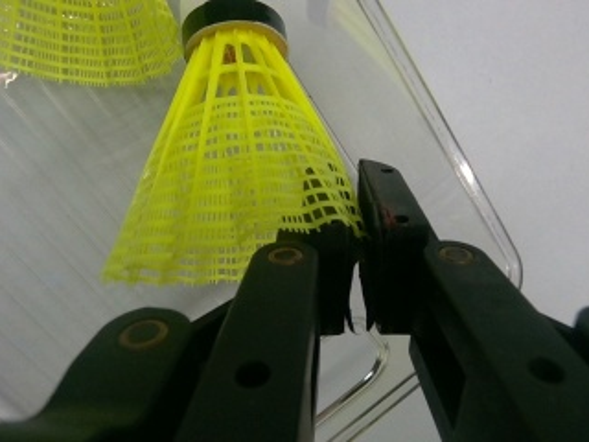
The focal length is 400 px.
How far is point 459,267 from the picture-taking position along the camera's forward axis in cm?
7.3

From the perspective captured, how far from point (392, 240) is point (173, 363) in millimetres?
46

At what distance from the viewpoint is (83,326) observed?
5.82 inches

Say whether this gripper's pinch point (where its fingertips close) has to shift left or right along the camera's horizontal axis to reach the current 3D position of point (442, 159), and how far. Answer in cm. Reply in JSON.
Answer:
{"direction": "right", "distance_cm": 4.7}

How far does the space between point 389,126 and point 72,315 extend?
13.5 cm

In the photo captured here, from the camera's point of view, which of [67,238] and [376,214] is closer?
[376,214]

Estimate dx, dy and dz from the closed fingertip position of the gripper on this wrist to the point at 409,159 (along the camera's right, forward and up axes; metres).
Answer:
(0.033, 0.051, 0.020)

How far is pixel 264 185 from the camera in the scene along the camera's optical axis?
0.097 metres

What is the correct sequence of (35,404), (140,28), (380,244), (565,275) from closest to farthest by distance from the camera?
(380,244), (140,28), (35,404), (565,275)

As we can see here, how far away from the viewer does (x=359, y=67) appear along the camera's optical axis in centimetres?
14.8

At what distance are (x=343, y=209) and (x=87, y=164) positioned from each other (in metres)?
0.094

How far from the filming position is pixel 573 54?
0.533 ft

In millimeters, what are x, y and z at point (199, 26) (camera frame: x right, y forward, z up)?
(-23, 101, 48)

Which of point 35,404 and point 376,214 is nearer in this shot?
point 376,214

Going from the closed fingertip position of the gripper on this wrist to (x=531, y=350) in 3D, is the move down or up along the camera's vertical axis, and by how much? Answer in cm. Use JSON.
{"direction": "down", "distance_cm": 2.2}

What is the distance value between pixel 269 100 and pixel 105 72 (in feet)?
0.215

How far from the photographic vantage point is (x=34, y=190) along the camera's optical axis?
5.42 inches

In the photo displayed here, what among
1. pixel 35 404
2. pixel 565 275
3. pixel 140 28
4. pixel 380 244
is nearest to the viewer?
pixel 380 244

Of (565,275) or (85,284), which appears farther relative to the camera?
(565,275)

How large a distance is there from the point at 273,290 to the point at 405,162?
0.106 m

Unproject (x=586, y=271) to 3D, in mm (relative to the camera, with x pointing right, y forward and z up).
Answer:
(143, 183, -25)

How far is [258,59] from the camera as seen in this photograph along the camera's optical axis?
0.322 feet

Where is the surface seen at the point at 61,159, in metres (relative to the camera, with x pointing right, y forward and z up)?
(-0.076, 0.137, 0.020)

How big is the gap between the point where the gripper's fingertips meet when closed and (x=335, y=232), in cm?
2.1

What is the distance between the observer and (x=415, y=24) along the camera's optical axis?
149mm

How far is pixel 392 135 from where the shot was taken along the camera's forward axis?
15.5 cm

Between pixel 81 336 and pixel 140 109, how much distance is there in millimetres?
83
